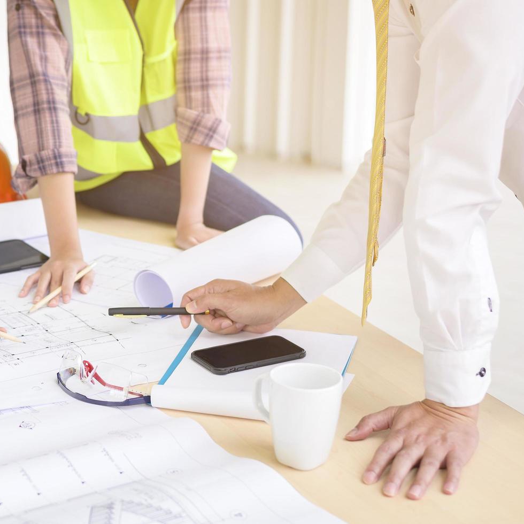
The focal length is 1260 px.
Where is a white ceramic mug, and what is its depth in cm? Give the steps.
Pixel: (301, 411)
Edges: (298, 362), (304, 469)
Size in the image = √((304 − 298)² + (469 − 362)²) = 107 px
Real size ≈ 11.1 cm
Depth = focal length × real size / size in the image = 1260 × 11.1 / 107 = 130.7 cm
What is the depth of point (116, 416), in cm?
141.6
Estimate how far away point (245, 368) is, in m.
1.486
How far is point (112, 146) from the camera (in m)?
2.141
